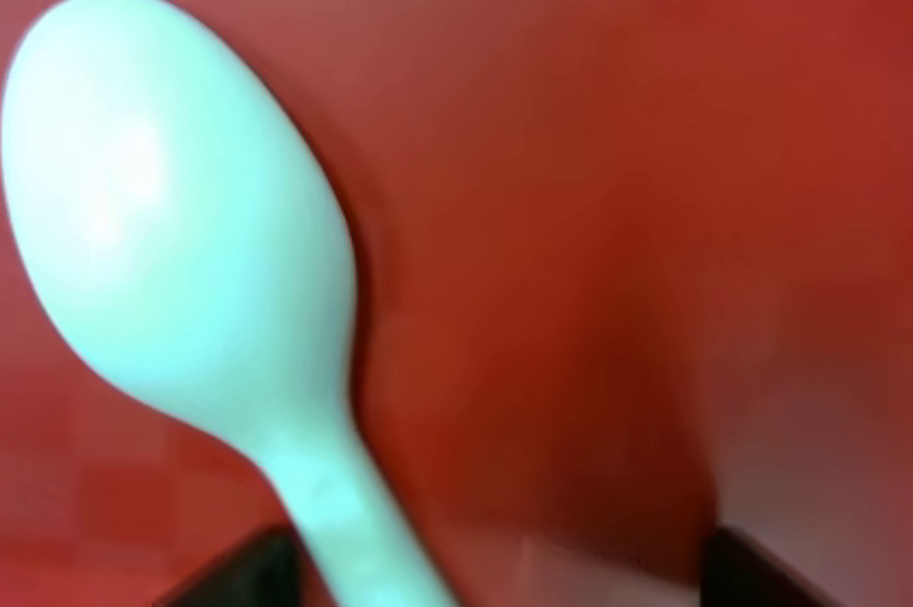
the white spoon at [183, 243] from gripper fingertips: 6 centimetres
